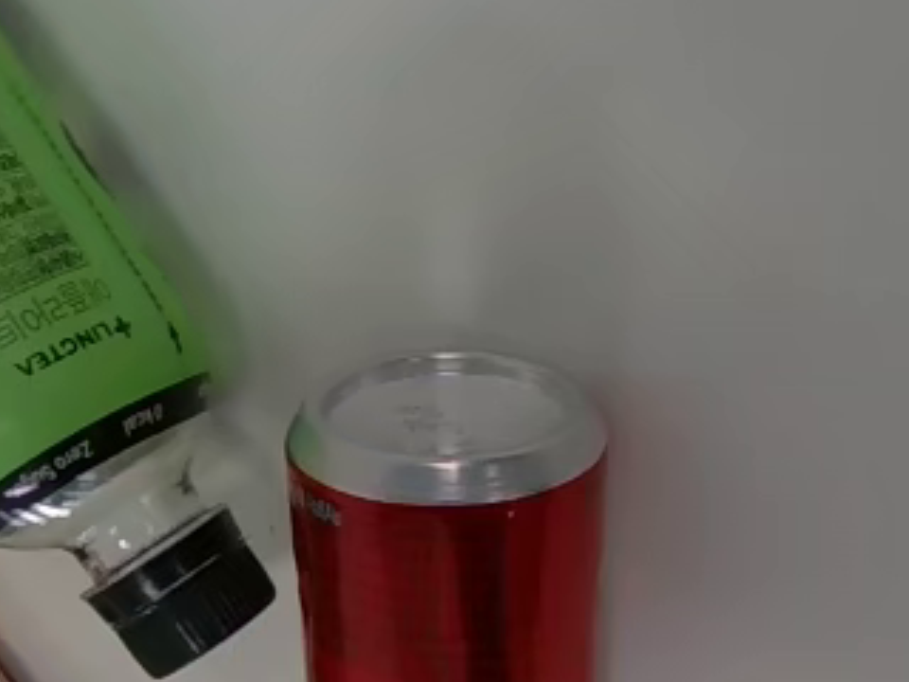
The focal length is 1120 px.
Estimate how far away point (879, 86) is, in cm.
16.0
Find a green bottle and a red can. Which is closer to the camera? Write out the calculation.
Green bottle: pixel (7, 339), depth ~ 18.6 cm
Red can: pixel (447, 555), depth ~ 16.2 cm
Comparison: 16.2 < 18.6
Closer: red can
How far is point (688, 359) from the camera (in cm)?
19.0
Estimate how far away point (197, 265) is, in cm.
22.9
